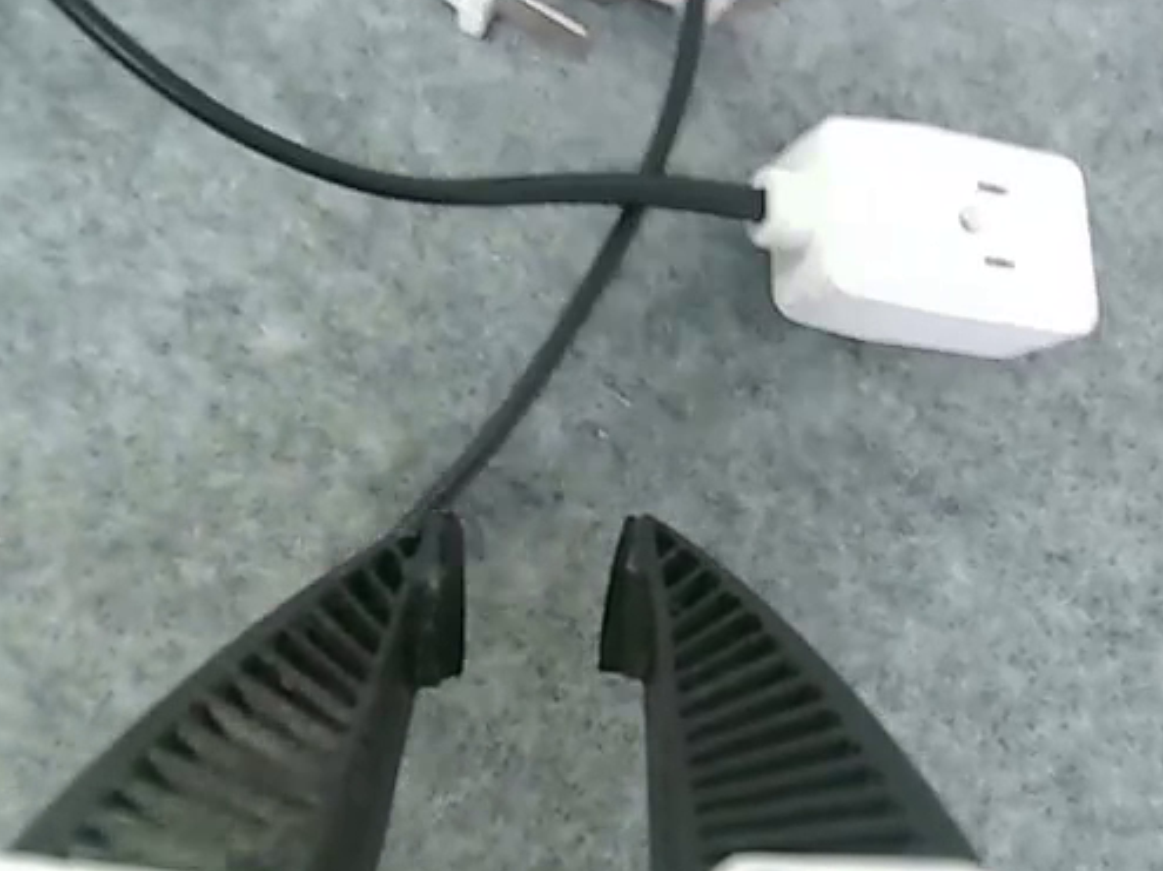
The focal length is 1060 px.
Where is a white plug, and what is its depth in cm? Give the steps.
Position in the image: (910, 235)
Edges: (912, 346), (943, 130)
Apparent size = sqrt((943 - 912)**2 + (346 - 130)**2) = 218 px
True size ~ 3.3 cm
Depth = focal length * true size / apparent size = 1060 * 3.3 / 218 = 16.0 cm
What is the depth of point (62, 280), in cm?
14.7
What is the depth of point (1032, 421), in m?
0.183
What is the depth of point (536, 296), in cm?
16.5
